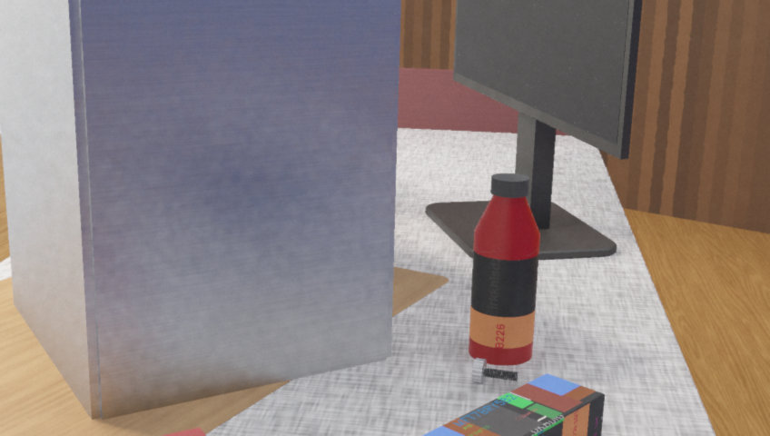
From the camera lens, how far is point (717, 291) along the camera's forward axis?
3.419 meters

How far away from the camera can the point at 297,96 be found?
732 mm

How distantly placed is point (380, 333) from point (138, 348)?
0.197 meters

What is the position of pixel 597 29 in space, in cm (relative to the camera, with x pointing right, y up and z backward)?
(19.7, 17.5, -95.5)

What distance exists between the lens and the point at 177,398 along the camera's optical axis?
0.741m

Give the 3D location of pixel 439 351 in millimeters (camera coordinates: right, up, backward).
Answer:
(45, -110, -850)

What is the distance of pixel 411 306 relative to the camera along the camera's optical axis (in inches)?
37.41

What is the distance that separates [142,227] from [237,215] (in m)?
0.069

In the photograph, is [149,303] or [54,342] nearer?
[149,303]

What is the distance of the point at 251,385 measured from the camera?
771 mm

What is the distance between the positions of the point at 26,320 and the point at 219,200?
270mm

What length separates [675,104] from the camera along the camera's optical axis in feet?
13.857

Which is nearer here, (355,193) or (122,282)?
(122,282)

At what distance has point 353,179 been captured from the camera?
2.535ft

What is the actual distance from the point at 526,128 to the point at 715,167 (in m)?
3.236

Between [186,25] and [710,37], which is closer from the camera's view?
[186,25]

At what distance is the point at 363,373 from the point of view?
2.632 ft
